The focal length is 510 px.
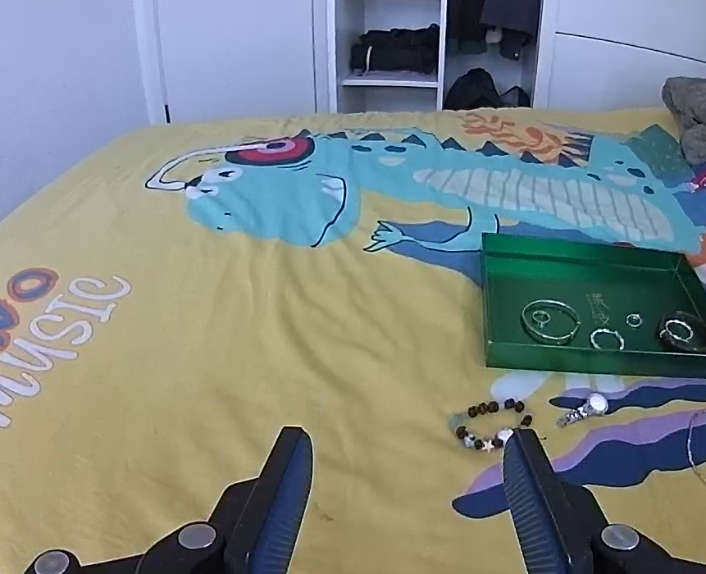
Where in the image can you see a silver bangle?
(549, 319)

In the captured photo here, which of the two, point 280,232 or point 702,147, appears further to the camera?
point 702,147

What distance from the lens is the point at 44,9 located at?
155.4 centimetres

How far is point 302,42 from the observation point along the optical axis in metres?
2.141

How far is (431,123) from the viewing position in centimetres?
116.4

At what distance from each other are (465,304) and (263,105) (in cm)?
207.7

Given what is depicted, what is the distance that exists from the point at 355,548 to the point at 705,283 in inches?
22.61

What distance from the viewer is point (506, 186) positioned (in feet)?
2.750

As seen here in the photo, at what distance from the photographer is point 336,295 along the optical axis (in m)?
0.602

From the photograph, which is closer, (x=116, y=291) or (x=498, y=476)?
(x=498, y=476)

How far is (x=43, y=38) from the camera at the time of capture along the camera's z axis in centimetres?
159.9

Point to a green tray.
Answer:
[499,281]

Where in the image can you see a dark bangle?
[686,331]

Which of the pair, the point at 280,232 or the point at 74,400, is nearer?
the point at 74,400

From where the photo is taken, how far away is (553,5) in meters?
1.375

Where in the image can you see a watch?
(585, 407)

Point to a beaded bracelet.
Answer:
(490, 424)

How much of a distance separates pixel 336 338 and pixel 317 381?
65 mm

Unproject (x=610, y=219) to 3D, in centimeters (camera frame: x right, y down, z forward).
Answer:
(41.0, -11.3, 73.1)

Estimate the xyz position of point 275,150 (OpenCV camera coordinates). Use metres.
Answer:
(-0.171, -0.294, 1.057)

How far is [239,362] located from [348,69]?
1.566 meters

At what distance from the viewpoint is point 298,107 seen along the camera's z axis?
2.325 meters
